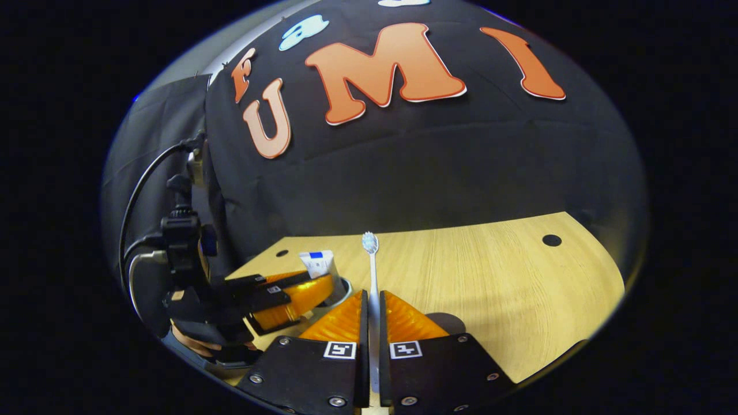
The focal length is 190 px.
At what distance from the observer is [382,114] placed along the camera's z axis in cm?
36.9

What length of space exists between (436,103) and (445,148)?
11.7 cm

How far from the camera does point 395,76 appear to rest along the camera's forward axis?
298 millimetres

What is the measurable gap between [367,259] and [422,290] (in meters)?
0.172

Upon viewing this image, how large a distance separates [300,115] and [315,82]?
0.123 meters

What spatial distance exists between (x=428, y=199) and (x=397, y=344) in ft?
1.379

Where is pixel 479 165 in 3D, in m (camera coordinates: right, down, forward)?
(0.240, -0.121, 0.351)

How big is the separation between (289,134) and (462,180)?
515mm

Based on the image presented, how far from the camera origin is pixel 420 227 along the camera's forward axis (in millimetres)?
501

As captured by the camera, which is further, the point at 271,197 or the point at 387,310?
the point at 271,197

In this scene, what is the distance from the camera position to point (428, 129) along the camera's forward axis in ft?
1.161

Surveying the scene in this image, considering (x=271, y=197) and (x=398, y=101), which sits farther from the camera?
(x=271, y=197)

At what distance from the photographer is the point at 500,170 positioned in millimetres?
335

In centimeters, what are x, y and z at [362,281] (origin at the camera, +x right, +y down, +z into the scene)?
(-1.8, 15.6, 34.8)

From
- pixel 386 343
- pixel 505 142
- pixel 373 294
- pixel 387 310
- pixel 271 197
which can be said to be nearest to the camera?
pixel 386 343

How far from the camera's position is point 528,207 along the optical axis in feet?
1.140

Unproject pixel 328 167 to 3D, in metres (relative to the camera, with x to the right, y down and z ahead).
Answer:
(-0.122, -0.147, 0.507)

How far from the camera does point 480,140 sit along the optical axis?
319 millimetres

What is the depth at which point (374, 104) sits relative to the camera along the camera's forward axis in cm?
35.8

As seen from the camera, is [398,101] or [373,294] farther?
[398,101]

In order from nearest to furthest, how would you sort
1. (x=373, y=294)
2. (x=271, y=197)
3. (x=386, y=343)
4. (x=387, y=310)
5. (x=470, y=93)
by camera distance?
(x=386, y=343)
(x=387, y=310)
(x=373, y=294)
(x=470, y=93)
(x=271, y=197)

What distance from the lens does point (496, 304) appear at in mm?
196

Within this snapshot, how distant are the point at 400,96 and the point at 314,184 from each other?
15.22 inches
